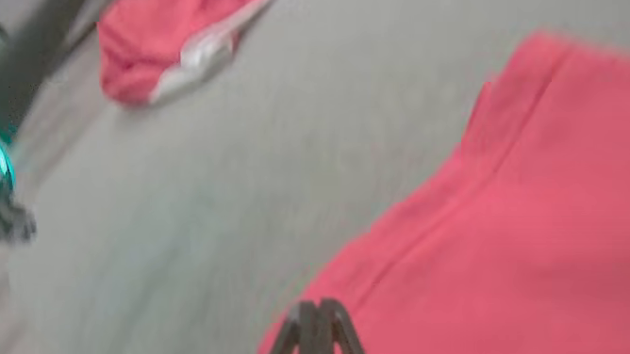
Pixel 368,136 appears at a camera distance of 29.2 centimetres.
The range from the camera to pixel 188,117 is 44.3 centimetres.
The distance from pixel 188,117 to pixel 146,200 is 9.6 centimetres.
